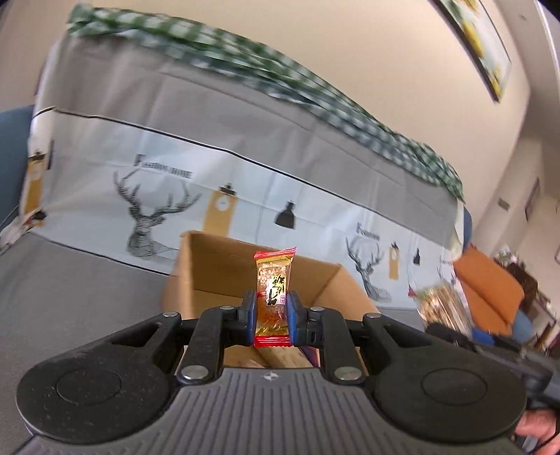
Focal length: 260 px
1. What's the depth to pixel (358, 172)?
Approx. 0.72 metres.
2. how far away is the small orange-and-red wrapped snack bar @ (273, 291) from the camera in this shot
Approx. 0.15 metres.
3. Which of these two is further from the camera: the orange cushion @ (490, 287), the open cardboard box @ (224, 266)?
The orange cushion.
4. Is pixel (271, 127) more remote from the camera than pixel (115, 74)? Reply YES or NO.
YES.
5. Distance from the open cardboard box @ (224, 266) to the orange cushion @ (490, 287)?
Approx. 1.30 metres.
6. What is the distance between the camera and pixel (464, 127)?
Approx. 1.02 metres.
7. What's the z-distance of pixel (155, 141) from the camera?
Approx. 0.47 metres.
